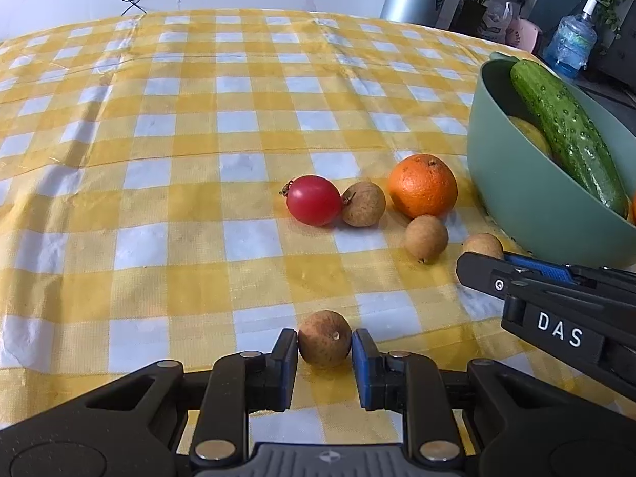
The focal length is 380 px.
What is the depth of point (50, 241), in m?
0.177
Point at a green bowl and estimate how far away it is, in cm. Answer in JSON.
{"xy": [553, 218], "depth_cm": 19.5}
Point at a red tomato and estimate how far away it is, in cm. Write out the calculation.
Location: (314, 200)
Endpoints: (302, 176), (324, 224)
Size in pixels = √((324 − 302)² + (224 − 176)²) = 53 px
Actual size ≈ 3.0 cm
Depth = focal length × actual size / size in pixels = 380 × 3.0 / 53 = 21.5 cm
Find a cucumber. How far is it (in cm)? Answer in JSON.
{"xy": [573, 137], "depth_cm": 21.2}
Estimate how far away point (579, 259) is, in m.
0.204
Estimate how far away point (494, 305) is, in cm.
21.2
